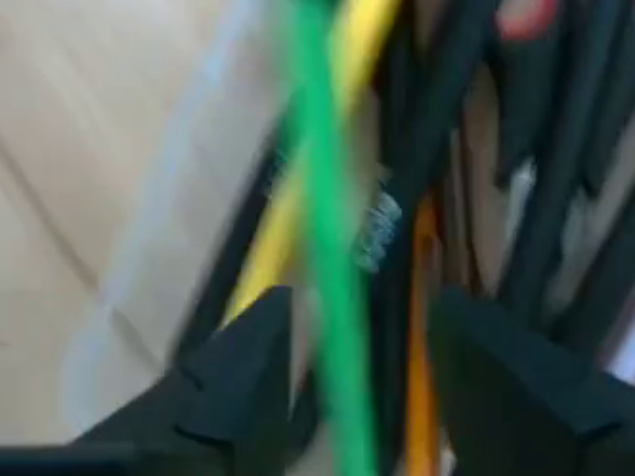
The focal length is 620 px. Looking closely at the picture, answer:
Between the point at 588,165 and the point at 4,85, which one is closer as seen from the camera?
the point at 588,165

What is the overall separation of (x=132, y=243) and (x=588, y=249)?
13.3 cm

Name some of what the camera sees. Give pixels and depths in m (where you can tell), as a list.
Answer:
- orange pencil (417, 352)
- blurred green pen (322, 159): 0.137 m

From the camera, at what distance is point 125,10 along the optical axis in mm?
211

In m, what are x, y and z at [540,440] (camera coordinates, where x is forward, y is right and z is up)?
(0.069, 0.024, -0.022)

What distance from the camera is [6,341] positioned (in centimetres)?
21.5

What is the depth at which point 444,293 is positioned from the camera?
0.337 feet

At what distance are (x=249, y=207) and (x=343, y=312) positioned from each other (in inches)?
2.19

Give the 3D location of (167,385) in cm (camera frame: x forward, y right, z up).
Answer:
(7.0, -1.7, -1.6)

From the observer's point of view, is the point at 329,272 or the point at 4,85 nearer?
the point at 329,272

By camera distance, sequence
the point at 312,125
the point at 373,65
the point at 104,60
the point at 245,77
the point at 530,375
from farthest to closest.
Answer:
the point at 104,60, the point at 245,77, the point at 373,65, the point at 312,125, the point at 530,375

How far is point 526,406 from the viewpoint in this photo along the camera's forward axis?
0.071m

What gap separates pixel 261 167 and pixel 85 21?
9.3 cm

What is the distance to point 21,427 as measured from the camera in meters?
0.208

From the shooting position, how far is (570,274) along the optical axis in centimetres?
14.9

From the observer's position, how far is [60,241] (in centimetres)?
21.1

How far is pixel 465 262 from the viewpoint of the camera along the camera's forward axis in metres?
0.152

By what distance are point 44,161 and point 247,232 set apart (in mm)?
87
